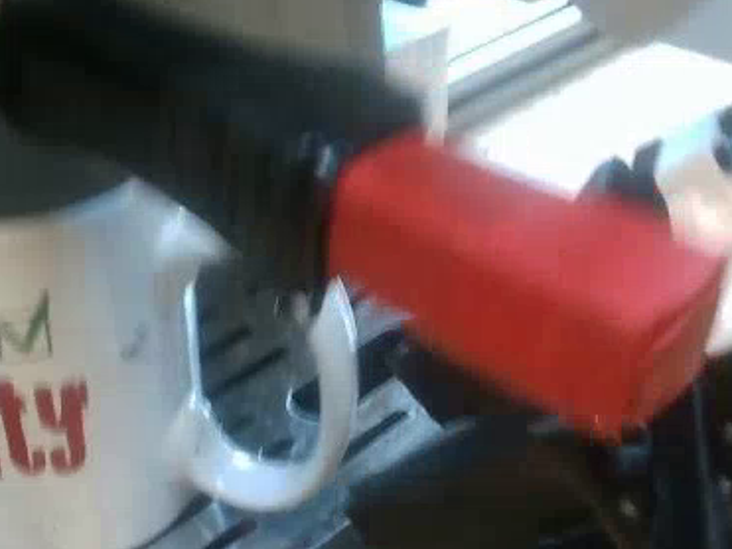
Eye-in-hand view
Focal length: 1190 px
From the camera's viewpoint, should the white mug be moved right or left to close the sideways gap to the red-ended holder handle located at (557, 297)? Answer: right
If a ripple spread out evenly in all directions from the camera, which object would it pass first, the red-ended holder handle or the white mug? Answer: the red-ended holder handle
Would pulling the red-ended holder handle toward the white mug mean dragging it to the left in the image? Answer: yes
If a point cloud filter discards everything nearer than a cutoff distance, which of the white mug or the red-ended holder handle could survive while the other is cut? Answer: the white mug
